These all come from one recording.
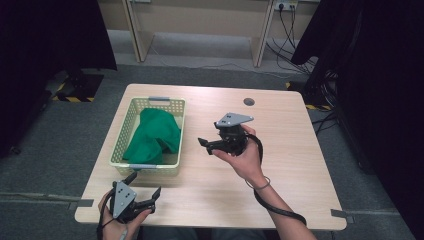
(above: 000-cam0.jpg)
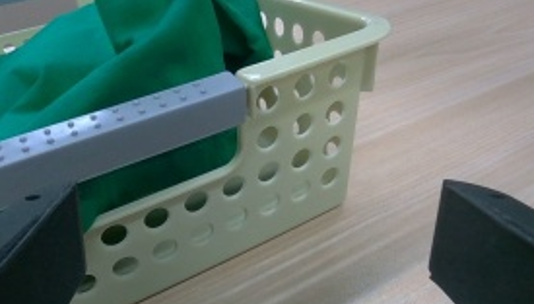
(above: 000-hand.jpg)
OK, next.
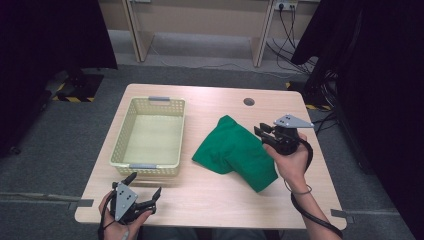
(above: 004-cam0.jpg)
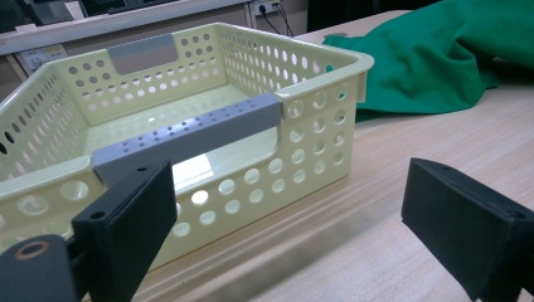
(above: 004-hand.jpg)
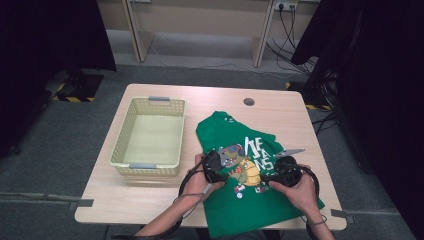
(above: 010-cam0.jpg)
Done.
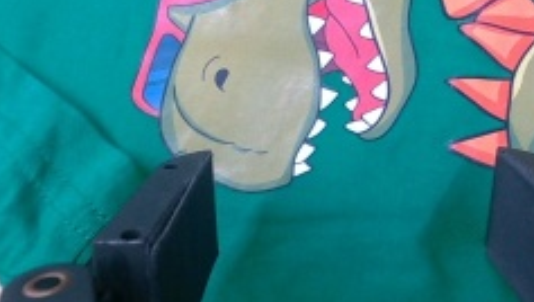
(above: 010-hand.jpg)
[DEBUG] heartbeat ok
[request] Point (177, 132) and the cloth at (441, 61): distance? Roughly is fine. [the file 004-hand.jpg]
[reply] Around 26 cm.
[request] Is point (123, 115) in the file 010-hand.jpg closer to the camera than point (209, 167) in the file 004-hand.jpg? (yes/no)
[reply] Yes.
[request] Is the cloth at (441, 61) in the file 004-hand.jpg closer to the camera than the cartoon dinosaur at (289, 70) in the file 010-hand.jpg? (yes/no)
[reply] No.
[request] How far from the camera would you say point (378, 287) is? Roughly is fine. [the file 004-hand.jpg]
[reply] Around 13 cm.
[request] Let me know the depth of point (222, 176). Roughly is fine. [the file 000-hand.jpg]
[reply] Around 15 cm.
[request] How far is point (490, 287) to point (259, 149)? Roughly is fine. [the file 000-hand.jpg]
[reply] Around 8 cm.
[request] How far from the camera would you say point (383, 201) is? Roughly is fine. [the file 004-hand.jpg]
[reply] Around 17 cm.
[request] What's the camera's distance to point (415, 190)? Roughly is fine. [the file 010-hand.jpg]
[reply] Around 10 cm.
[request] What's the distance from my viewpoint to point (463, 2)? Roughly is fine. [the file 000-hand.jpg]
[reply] Around 46 cm.
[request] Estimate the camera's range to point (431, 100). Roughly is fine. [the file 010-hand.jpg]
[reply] Around 12 cm.
